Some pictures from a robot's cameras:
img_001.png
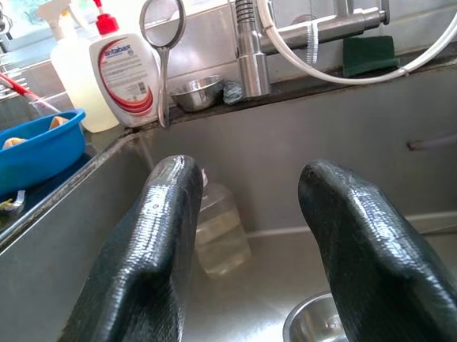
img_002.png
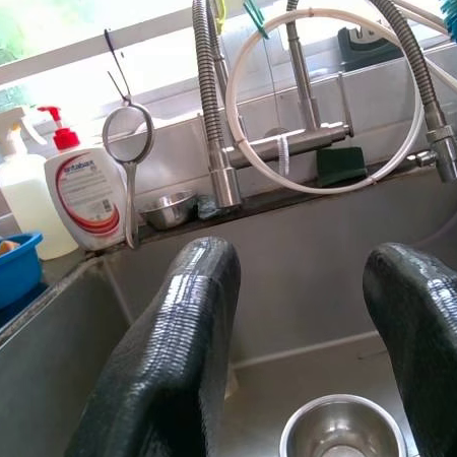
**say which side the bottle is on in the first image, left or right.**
Left

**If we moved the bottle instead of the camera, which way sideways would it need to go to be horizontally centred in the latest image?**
Right

